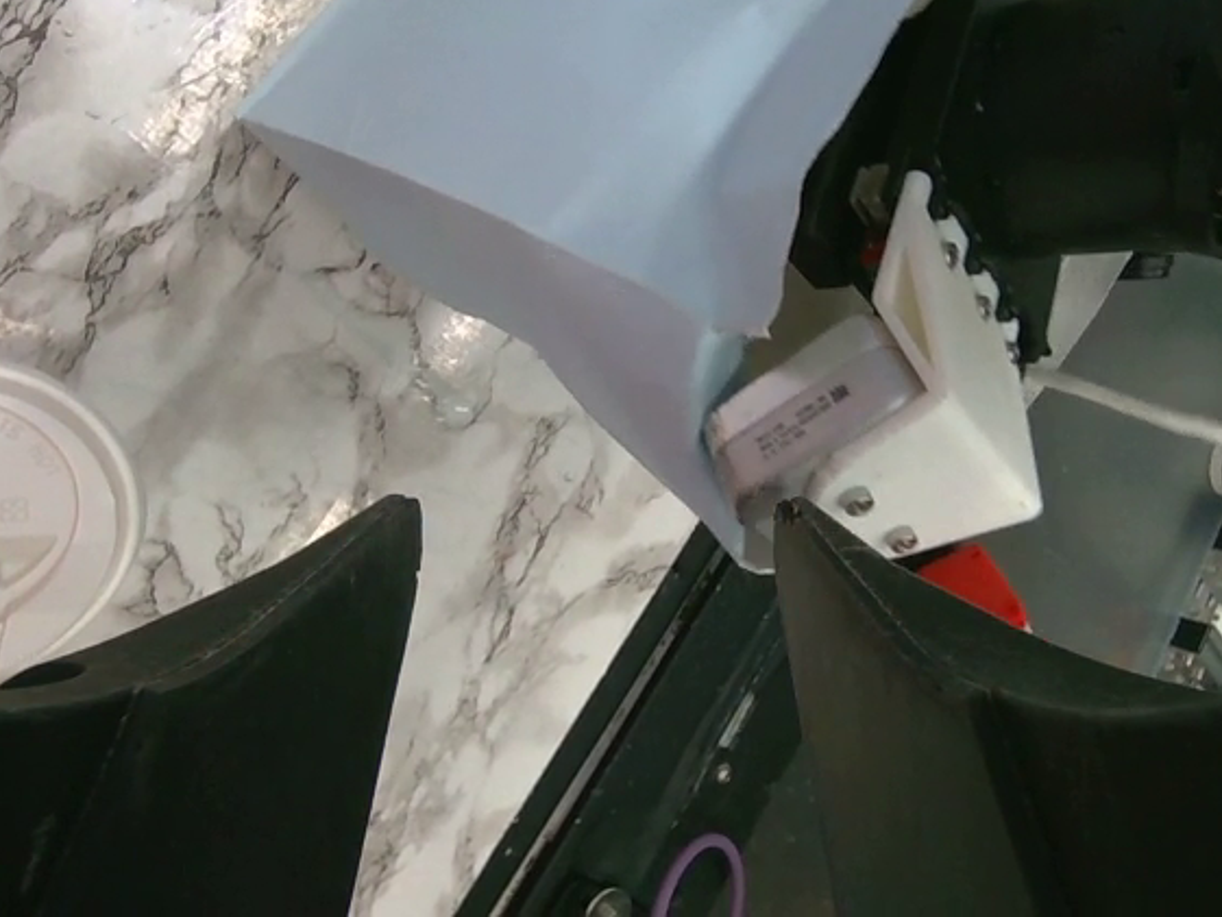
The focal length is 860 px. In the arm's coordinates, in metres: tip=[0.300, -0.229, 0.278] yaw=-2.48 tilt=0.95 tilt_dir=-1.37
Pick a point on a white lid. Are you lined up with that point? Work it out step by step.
White lid: at (38, 515)
Going straight down, the gripper lands at: (298, 421)
Gap right in the image ≈ -0.089 m
Gap up in the image ≈ -0.015 m
Image right, in the arm's axes = (cos(yaw), sin(yaw)) = (cos(-2.48), sin(-2.48)) = (-0.789, -0.614)
Image up, in the arm's axes = (-sin(yaw), cos(yaw)) = (0.614, -0.789)
Move = gap right × image right + gap up × image up = -0.089 × (-0.789, -0.614) + (-0.015) × (0.614, -0.789) = (0.061, 0.066) m
Target = tip + move = (0.300, -0.229) + (0.061, 0.066) = (0.361, -0.163) m
Distance to move = √(0.061² + 0.066²) = 0.090 m
Lined up (within 0.02 m)? 0.090 ≥ 0.02, so no
